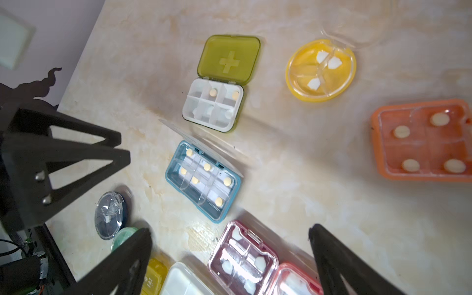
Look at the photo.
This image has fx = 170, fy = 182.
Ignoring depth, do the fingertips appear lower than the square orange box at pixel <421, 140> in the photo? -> Yes.
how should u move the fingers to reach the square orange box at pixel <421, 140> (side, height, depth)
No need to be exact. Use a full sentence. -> Your fingertips get to the square orange box at pixel <421, 140> if you move the hand 181 mm to the right, 20 mm up and 81 mm forward.
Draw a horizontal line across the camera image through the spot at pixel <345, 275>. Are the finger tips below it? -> No.
